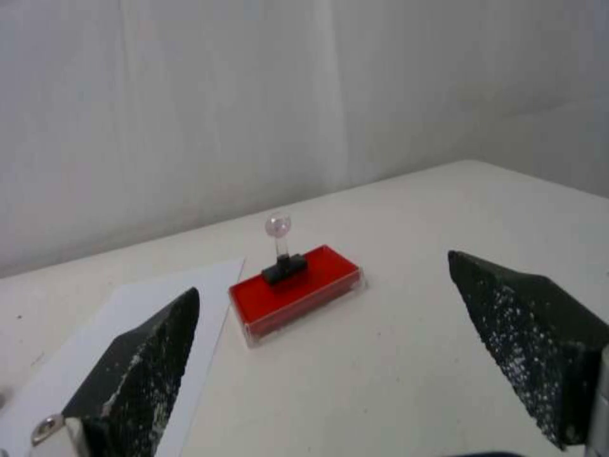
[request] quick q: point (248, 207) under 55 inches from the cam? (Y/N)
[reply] Y
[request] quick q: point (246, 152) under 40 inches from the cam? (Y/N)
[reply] Y
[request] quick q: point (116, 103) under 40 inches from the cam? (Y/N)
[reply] Y
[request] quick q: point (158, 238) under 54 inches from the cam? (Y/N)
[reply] Y
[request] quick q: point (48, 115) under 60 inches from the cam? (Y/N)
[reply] Y
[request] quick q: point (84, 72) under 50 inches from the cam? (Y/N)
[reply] Y
